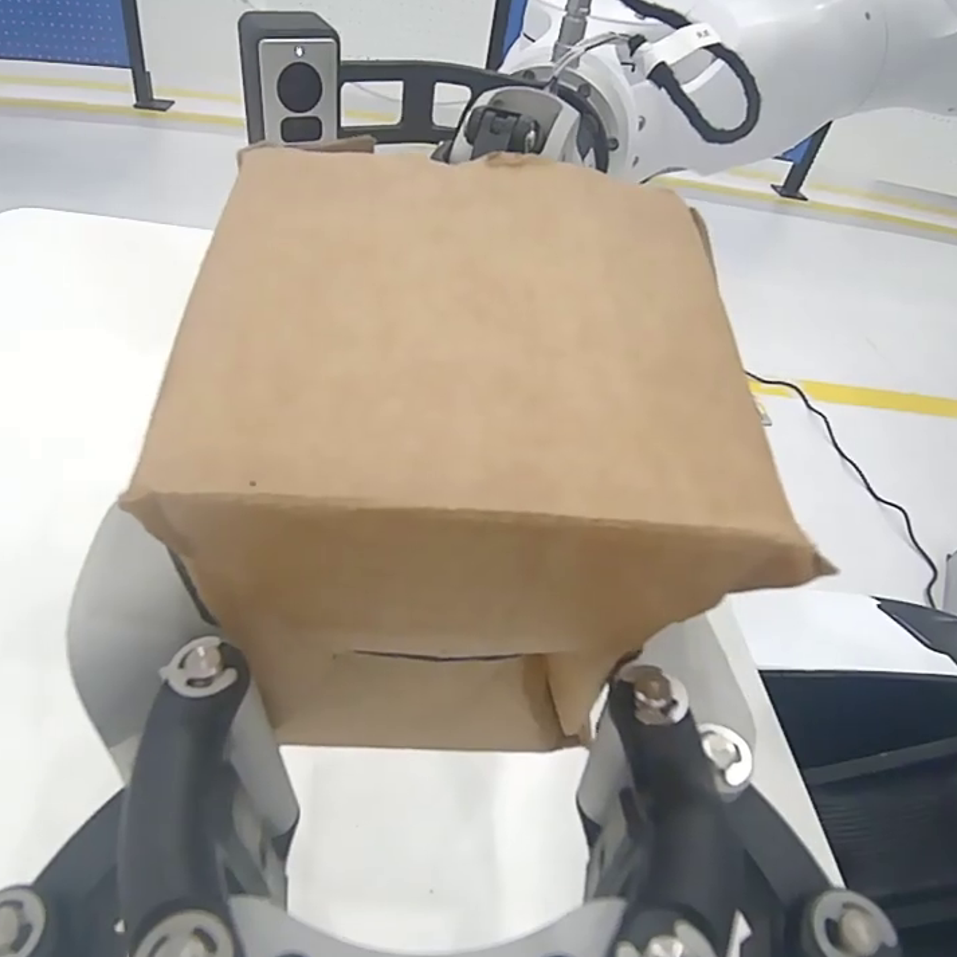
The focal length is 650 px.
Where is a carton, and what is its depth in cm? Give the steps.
Pixel: (446, 377)
Opposite edges: (143, 444), (772, 461)
Apparent size = sqrt((772 - 143)**2 + (461 - 444)**2) = 629 px
Actual size ~ 7.4 cm
Depth = focal length * actual size / apparent size = 650 * 7.4 / 629 = 7.6 cm
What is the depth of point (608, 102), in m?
0.273
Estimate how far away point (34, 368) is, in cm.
44.6
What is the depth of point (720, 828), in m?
0.077
